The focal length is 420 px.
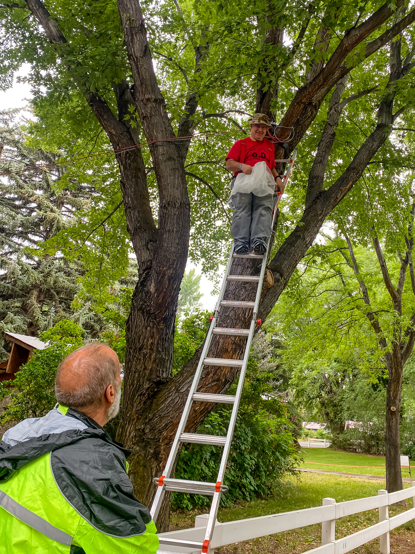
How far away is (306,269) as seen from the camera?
10445 millimetres

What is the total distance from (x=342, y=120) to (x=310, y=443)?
101 feet

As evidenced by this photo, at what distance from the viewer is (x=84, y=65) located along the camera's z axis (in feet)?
17.2

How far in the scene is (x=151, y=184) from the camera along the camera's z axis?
865 cm

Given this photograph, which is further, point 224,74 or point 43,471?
point 224,74

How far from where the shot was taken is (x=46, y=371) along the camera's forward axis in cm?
800

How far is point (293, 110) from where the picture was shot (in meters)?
4.84

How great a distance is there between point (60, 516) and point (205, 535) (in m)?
1.46

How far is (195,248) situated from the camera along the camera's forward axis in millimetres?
9812

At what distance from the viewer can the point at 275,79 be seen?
189 inches

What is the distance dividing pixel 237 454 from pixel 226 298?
5.98 m

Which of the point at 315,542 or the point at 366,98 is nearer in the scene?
the point at 315,542

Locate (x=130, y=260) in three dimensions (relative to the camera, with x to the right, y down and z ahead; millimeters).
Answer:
(-4591, -957, 24875)

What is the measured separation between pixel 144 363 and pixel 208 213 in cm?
558

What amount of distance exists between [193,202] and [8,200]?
61.3ft

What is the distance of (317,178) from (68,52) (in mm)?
3561

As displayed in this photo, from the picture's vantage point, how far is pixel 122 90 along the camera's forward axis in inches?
232

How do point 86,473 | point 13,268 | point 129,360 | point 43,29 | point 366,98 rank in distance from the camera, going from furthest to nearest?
point 13,268 > point 366,98 > point 43,29 > point 129,360 > point 86,473

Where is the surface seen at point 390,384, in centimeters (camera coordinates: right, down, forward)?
(482, 283, 1098)

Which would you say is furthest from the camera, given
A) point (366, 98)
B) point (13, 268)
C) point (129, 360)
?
point (13, 268)

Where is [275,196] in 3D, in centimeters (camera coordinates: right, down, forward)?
(86, -101, 526)

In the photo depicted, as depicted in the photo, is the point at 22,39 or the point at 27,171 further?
the point at 27,171

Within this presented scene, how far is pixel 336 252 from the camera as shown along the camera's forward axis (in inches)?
503
